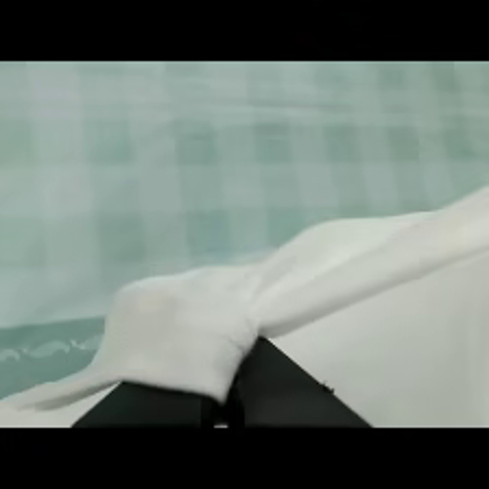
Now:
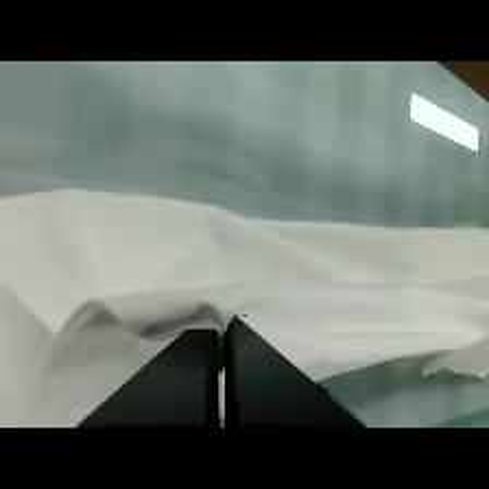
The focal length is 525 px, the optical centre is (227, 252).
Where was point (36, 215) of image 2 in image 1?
out of view
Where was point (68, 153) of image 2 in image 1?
out of view
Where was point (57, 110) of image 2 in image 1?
out of view
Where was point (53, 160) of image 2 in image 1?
out of view
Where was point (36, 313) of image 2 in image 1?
out of view
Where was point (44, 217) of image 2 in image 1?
out of view
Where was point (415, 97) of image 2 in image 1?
out of view
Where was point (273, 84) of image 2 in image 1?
out of view
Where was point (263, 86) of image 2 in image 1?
out of view
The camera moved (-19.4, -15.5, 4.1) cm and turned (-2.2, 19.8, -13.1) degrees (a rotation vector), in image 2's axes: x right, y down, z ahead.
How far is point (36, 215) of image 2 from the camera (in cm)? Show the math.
Same point in image 1: out of view, so can't triangulate
Depth by eye ≈ 26.1 cm
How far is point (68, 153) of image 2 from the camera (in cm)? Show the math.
Same point in image 1: out of view, so can't triangulate
Depth by eye ≈ 27.4 cm
